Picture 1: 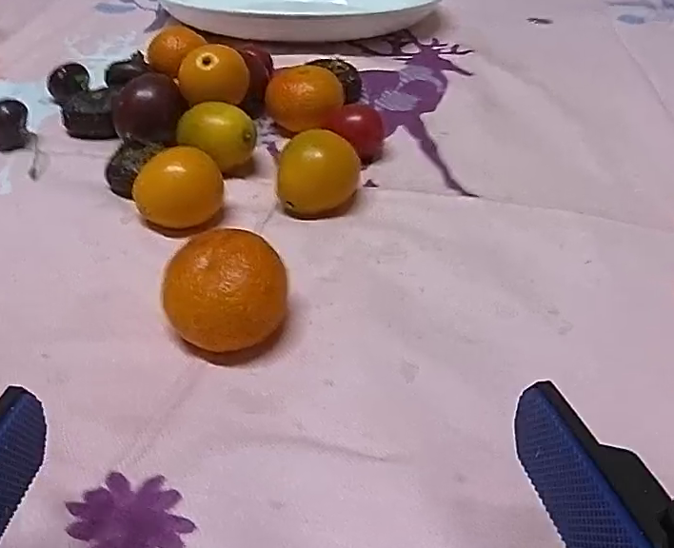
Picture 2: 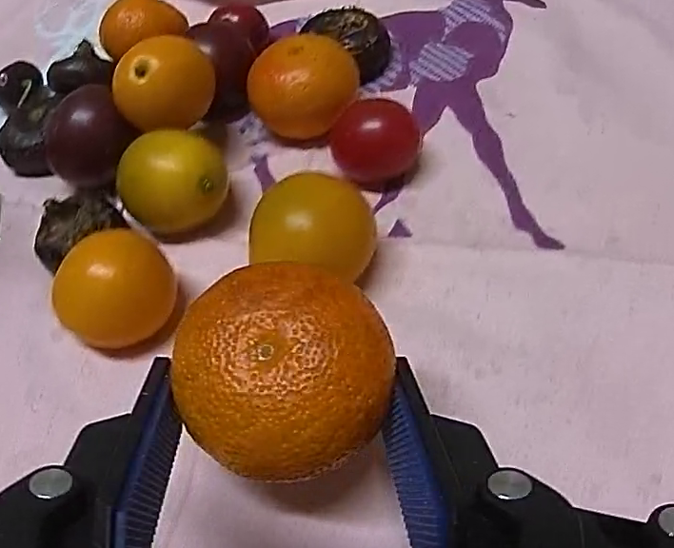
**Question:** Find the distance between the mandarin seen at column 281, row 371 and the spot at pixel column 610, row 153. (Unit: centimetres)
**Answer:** About 16.0 centimeters

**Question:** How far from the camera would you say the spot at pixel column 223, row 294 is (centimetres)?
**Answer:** About 11.4 centimeters

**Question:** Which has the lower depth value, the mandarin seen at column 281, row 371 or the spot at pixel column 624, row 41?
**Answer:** The mandarin seen at column 281, row 371

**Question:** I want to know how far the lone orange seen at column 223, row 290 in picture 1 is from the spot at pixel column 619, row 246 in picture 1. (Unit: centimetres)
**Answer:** About 18.1 centimeters

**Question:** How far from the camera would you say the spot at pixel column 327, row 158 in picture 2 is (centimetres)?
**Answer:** About 21.8 centimeters

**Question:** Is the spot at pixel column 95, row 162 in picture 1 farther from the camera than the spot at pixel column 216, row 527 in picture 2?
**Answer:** Yes

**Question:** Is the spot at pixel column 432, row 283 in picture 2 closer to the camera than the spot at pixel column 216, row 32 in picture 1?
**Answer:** Yes

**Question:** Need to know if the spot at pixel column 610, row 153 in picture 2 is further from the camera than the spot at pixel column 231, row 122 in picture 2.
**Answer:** No

